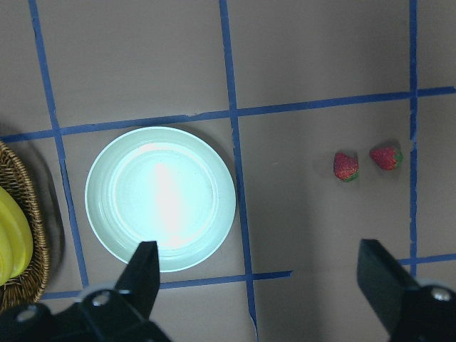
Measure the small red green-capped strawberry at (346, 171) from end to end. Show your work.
Actual size: about 3.5 cm
Edge pixels: (346, 155), (346, 182)
Apparent size = 182 - 155 = 27 px
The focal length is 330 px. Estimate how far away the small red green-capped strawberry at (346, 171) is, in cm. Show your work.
Distance from the camera = focal length * actual size / apparent size = 330 * 3.5 / 27 = 42.8 cm
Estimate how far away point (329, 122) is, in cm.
44.6
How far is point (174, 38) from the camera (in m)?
0.425
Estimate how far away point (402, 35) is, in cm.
42.6
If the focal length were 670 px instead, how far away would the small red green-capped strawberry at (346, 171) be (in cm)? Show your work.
Distance from the camera = focal length * actual size / apparent size = 670 * 3.5 / 27 = 86.9 cm
